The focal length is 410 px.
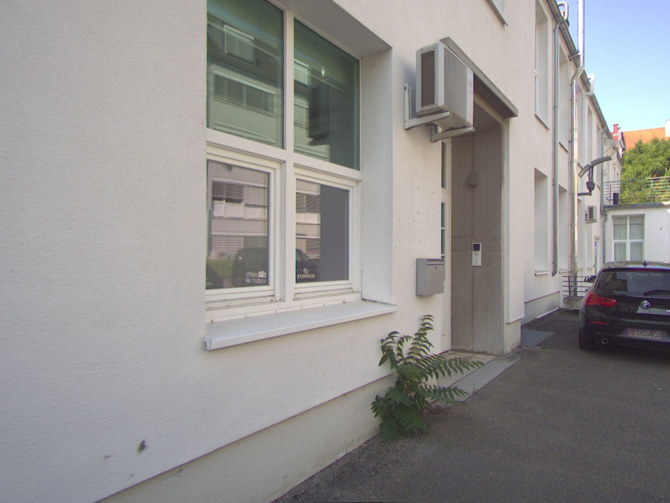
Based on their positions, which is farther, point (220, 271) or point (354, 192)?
point (354, 192)

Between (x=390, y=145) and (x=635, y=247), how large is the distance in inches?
818

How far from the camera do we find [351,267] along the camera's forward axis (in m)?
3.67

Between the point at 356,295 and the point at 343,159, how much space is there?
121cm

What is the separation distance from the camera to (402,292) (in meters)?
3.61

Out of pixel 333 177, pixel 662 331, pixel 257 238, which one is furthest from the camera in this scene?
pixel 662 331

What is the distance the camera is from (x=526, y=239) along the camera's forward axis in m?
9.05

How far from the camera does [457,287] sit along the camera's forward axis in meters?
6.26

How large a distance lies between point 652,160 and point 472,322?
4747 centimetres

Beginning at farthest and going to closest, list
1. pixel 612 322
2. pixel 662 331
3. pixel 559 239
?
1. pixel 559 239
2. pixel 612 322
3. pixel 662 331

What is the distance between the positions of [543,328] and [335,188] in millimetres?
6515

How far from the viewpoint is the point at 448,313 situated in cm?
634

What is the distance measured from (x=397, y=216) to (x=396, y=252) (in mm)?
298

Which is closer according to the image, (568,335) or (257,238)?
(257,238)

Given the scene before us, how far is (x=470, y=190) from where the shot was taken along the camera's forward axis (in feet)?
20.2

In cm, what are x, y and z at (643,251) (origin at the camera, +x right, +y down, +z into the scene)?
(1424, 1, 1810)

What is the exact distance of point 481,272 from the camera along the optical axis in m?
6.09

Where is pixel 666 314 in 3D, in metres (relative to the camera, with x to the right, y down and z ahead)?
(4.57, 0.83, 5.38)

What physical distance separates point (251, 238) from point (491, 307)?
432 cm

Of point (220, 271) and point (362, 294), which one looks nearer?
point (220, 271)

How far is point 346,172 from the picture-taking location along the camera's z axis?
3549mm

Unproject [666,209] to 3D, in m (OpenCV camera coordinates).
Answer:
(14.92, -1.83, 17.58)

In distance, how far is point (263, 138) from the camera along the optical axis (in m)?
2.82
